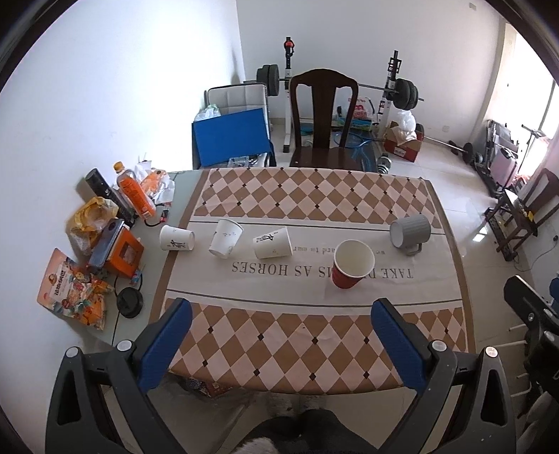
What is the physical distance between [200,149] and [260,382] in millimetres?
1237

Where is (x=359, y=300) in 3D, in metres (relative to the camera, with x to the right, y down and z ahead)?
(0.196, 0.179, 0.486)

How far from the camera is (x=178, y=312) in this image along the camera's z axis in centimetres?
9.4

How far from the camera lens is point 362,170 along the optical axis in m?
1.695

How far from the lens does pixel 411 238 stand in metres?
0.511

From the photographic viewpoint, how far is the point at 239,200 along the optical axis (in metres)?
0.697

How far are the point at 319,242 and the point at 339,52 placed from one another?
2133 mm

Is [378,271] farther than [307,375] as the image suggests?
Yes

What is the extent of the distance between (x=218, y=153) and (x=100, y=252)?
3.144 feet

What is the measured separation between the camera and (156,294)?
0.514m

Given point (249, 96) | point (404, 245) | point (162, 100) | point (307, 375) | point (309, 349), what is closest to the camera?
point (307, 375)

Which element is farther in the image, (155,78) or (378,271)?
(155,78)

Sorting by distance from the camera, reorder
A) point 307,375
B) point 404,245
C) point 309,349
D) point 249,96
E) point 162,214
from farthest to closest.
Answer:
point 249,96
point 162,214
point 404,245
point 309,349
point 307,375

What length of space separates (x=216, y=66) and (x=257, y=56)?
79.2 cm

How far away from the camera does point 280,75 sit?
72.68 inches

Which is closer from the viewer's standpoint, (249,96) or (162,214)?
(162,214)

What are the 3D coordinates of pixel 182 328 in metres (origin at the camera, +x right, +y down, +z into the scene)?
(-0.050, 0.052, 0.096)

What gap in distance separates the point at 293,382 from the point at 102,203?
0.705 meters

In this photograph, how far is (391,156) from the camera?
202.3 cm

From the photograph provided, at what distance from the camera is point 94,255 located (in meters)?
0.443

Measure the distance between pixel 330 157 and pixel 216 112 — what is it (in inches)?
31.66

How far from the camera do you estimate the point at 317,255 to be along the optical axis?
567 millimetres

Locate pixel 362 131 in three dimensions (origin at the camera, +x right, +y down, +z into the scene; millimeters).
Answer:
(827, -966, 1937)
